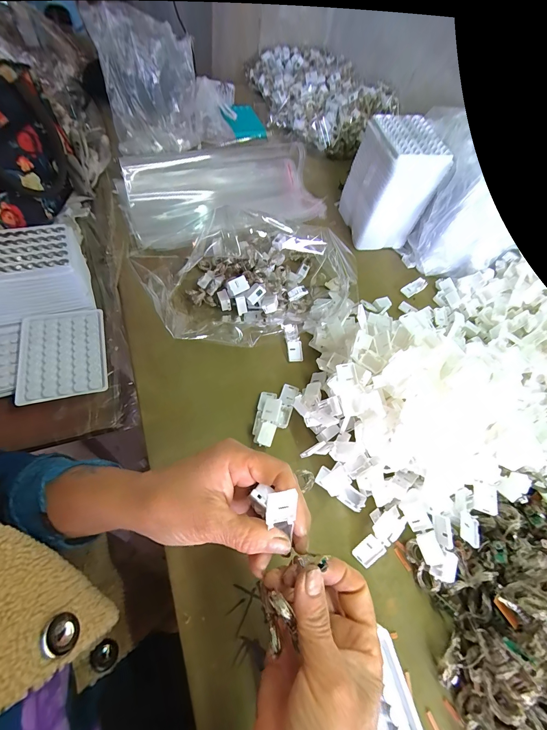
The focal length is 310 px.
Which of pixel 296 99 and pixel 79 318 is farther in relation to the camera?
pixel 296 99

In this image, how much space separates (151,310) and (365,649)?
38.5 cm

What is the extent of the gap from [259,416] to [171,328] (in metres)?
0.137

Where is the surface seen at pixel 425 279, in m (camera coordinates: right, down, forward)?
(0.259, -0.146, 0.529)

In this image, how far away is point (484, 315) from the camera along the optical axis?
0.484 metres

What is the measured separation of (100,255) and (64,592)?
43.3cm

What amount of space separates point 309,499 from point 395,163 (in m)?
0.460

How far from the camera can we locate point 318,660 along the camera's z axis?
0.564ft

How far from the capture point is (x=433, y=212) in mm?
467

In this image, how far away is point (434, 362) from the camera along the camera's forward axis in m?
0.323

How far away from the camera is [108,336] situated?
1.398 ft

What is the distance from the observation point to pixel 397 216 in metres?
0.512

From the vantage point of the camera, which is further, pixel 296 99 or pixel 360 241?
pixel 296 99

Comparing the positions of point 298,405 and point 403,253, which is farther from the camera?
point 403,253

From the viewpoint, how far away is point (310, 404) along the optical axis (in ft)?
1.173

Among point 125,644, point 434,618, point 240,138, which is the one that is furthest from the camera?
point 240,138

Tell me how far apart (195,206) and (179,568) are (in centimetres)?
52.5

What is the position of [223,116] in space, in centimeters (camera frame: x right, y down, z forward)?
(-10.6, -52.8, 65.8)

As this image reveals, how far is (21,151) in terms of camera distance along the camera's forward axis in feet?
1.459

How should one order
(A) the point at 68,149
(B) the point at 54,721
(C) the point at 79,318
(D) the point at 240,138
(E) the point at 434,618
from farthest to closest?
1. (D) the point at 240,138
2. (A) the point at 68,149
3. (C) the point at 79,318
4. (E) the point at 434,618
5. (B) the point at 54,721

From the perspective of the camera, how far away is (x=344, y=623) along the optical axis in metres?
0.206

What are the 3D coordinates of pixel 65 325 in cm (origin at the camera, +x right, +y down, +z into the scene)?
(-27.4, -5.2, 40.7)

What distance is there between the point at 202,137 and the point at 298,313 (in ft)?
1.618
